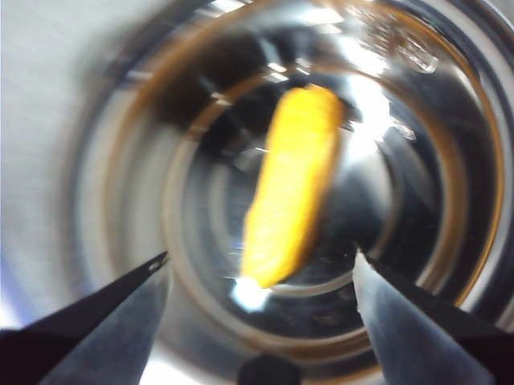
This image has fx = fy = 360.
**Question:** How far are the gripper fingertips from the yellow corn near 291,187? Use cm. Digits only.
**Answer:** 8.0

